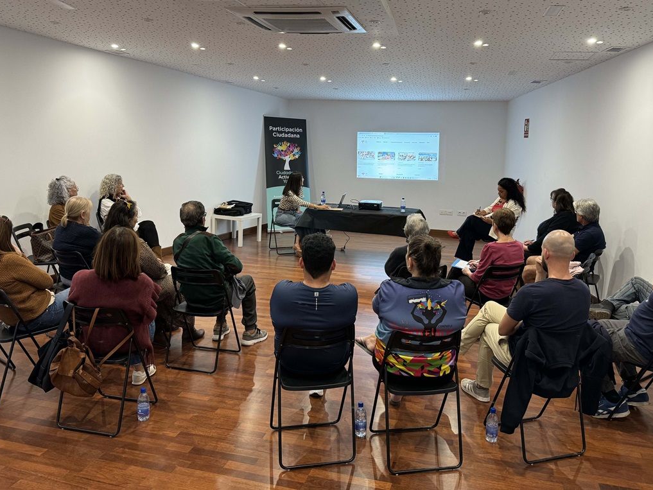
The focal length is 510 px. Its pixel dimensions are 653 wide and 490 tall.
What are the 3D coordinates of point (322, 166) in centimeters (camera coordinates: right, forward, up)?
(-10, 1231, 189)

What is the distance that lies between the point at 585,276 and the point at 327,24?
11.5 feet

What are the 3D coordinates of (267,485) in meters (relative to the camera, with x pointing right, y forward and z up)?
(-0.30, 2.67, -1.24)

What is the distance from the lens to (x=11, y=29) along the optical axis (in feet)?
18.7

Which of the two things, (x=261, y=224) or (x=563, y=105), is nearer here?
(x=563, y=105)

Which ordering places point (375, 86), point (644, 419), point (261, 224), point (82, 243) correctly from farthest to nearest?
point (261, 224) → point (375, 86) → point (82, 243) → point (644, 419)

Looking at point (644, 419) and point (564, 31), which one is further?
point (564, 31)

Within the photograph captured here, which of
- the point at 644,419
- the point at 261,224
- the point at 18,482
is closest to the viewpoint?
the point at 18,482

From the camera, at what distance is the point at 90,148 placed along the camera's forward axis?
6861 millimetres

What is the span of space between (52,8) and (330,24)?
2478 mm

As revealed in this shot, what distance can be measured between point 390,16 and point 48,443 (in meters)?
3.95

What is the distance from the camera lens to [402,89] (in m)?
9.31

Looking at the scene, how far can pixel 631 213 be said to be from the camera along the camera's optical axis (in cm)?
521

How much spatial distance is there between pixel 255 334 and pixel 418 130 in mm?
8219

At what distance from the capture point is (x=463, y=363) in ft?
14.0

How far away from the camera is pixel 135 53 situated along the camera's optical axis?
270 inches

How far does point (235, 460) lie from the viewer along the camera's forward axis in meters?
2.88

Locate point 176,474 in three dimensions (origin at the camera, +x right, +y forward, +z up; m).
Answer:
(-0.79, 2.75, -1.21)

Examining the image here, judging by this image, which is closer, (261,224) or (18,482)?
(18,482)

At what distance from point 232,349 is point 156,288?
1.21 meters

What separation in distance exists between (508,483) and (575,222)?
3.81m

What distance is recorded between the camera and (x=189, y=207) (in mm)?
4131

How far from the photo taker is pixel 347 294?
2833mm
